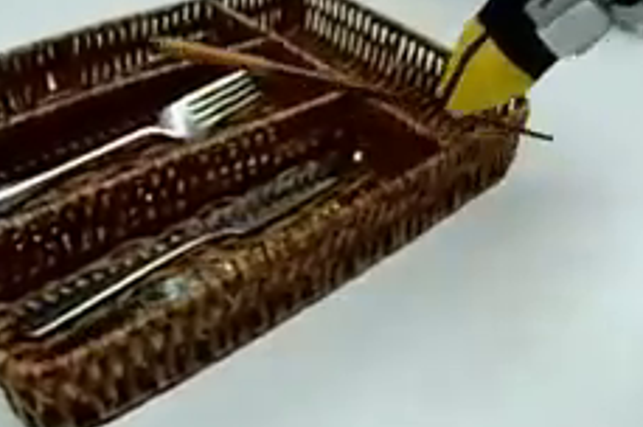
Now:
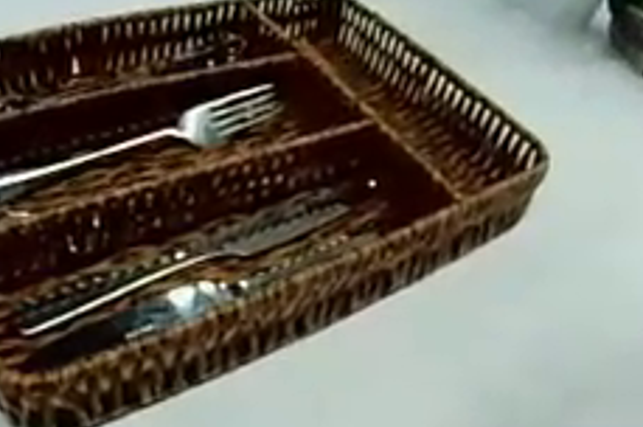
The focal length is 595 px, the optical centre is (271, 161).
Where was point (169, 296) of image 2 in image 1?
[171, 283]
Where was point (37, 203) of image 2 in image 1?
[30, 208]
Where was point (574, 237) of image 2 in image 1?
[566, 176]
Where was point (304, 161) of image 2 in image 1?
[287, 136]
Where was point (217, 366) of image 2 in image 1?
[228, 340]
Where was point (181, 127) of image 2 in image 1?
[162, 124]
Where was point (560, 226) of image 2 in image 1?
[551, 168]
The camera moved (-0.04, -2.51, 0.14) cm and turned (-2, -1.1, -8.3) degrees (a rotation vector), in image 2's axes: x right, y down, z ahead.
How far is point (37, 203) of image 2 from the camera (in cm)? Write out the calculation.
Same point in image 1: (30, 208)
Lens distortion: too large to triangulate
Depth by eye ≈ 31.5 cm
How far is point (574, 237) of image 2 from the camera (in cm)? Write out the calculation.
Same point in image 1: (566, 176)
Lens distortion: too large to triangulate
Depth by eye ≈ 37.9 cm
